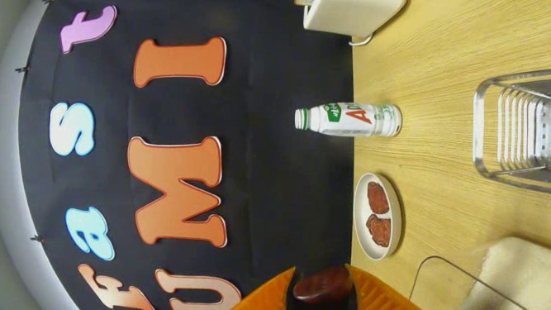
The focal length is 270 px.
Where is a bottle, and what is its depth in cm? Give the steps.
Pixel: (350, 119)
Edges: (295, 119), (401, 119)
Size in pixels = 401 - 295 = 106 px
Real size ≈ 17.2 cm
Depth = focal length * real size / size in pixels = 270 * 17.2 / 106 = 43.8 cm
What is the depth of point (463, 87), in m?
0.272
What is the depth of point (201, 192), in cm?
75.7
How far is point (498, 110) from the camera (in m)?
0.222
